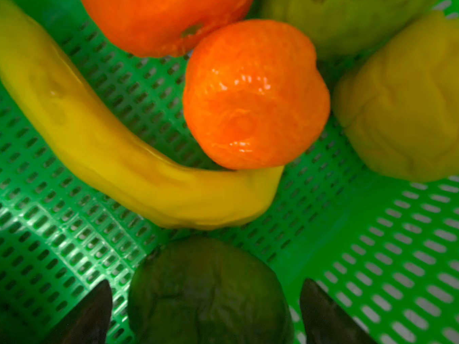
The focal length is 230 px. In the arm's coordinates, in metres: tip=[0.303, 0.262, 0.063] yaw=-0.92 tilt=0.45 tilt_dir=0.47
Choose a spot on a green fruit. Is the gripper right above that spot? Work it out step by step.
Green fruit: pixel (210, 317)
Spot straight below the gripper: (204, 291)
Error right in the picture ≈ 0.001 m
Error up in the picture ≈ -0.005 m
Picture right, in the arm's axes = (cos(yaw), sin(yaw)) = (cos(-0.92), sin(-0.92)) = (0.606, -0.796)
Picture up, in the arm's axes = (-sin(yaw), cos(yaw)) = (0.796, 0.606)
Move = error right * picture right + error up * picture up = 0.001 * (0.606, -0.796) + (-0.005) * (0.796, 0.606) = (-0.003, -0.004) m
New position = tip + move = (0.303, 0.262) + (-0.003, -0.004) = (0.300, 0.258) m
Length of the move = sqrt((-0.003)^2 + (-0.004)^2) = 0.005 m
Lined up (within 0.02 m)? 0.005 < 0.02, so yes
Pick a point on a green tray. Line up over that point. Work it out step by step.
Green tray: pixel (422, 256)
Spot straight below the gripper: (204, 291)
Error right in the picture ≈ 0.105 m
Error up in the picture ≈ 0.007 m
Picture right, in the arm's axes = (cos(yaw), sin(yaw)) = (cos(-0.92), sin(-0.92)) = (0.606, -0.796)
Picture up, in the arm's axes = (-sin(yaw), cos(yaw)) = (0.796, 0.606)
Move = error right * picture right + error up * picture up = 0.105 * (0.606, -0.796) + 0.007 * (0.796, 0.606) = (0.069, -0.079) m
New position = tip + move = (0.303, 0.262) + (0.069, -0.079) = (0.372, 0.183) m
Length of the move = sqrt(0.069^2 + (-0.079)^2) = 0.105 m
Already lined up (within 0.02 m)? 0.105 >= 0.02, so no
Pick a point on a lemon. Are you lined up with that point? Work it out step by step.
Lemon: pixel (436, 105)
Spot straight below the gripper: (204, 291)
Error right in the picture ≈ 0.086 m
Error up in the picture ≈ 0.070 m
Picture right, in the arm's axes = (cos(yaw), sin(yaw)) = (cos(-0.92), sin(-0.92)) = (0.606, -0.796)
Picture up, in the arm's axes = (-sin(yaw), cos(yaw)) = (0.796, 0.606)
Move = error right * picture right + error up * picture up = 0.086 * (0.606, -0.796) + 0.070 * (0.796, 0.606) = (0.108, -0.026) m
New position = tip + move = (0.303, 0.262) + (0.108, -0.026) = (0.411, 0.236) m
Length of the move = sqrt(0.108^2 + (-0.026)^2) = 0.111 m
Lined up (within 0.02 m)? 0.111 >= 0.02, so no
